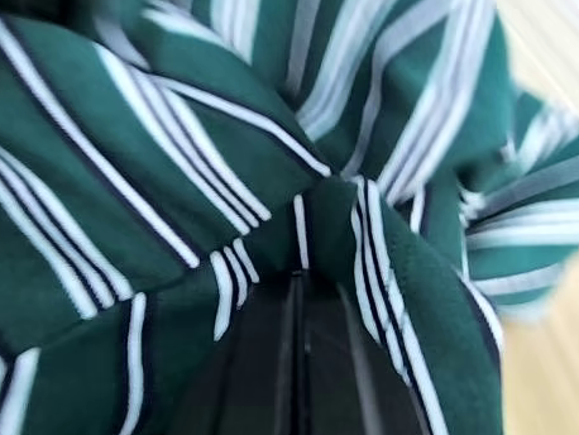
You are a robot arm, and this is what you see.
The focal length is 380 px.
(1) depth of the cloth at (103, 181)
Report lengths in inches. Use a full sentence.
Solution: Along the camera's viewing axis, the cloth at (103, 181) is 3.2 inches out.
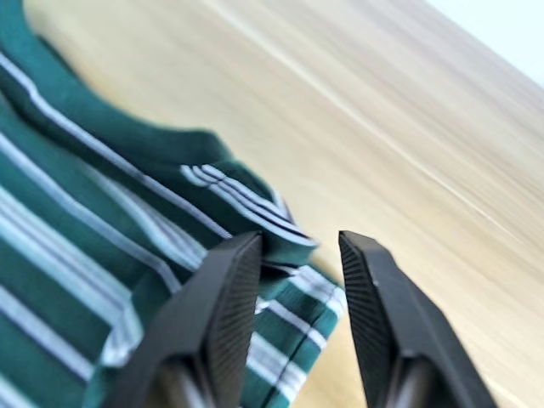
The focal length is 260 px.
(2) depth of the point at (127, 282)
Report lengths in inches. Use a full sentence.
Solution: Along the camera's viewing axis, the point at (127, 282) is 4.2 inches out.
